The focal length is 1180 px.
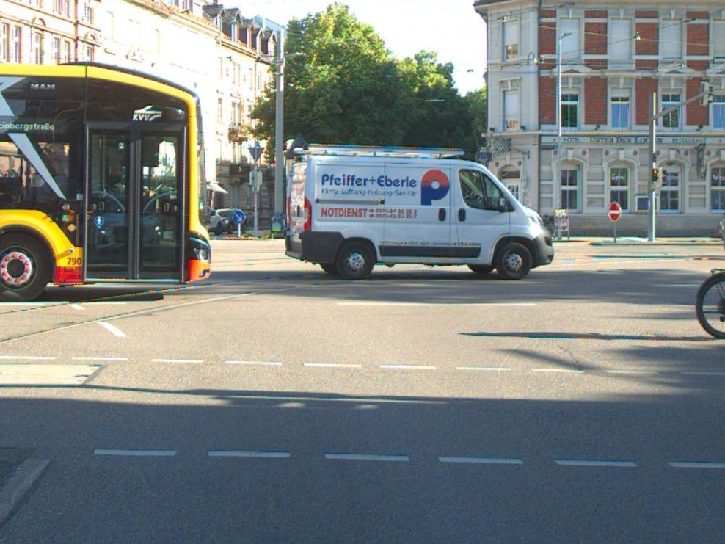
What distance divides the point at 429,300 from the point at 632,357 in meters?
5.89

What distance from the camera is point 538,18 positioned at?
5789cm

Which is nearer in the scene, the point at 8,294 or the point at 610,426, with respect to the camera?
the point at 610,426

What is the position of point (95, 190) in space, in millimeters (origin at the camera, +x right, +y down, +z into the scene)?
(-3721, -1073, 16281)

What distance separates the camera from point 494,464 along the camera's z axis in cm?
701

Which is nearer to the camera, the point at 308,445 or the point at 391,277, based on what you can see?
the point at 308,445

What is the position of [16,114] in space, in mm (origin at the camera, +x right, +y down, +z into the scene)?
(-4795, -2062, 16083)

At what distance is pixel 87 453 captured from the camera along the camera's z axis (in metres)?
7.01

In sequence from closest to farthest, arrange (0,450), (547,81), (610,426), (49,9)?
(0,450) → (610,426) → (547,81) → (49,9)

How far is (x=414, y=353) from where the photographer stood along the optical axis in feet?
38.6

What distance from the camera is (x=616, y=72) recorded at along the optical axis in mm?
58086

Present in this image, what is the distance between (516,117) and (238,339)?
48.2 metres

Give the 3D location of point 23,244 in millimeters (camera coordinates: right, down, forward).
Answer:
(-4689, -354, 16186)

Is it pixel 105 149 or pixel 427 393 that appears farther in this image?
pixel 105 149

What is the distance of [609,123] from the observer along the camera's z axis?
192ft

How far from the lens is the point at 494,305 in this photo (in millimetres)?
16929

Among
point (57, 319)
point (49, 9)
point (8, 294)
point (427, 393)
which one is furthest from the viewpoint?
point (49, 9)

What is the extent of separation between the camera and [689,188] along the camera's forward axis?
59.0 m

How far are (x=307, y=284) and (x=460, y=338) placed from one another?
298 inches

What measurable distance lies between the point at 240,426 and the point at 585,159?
2058 inches

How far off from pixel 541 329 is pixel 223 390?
5.75 m

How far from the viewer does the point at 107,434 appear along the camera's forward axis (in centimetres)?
747

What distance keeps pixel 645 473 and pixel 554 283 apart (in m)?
14.2
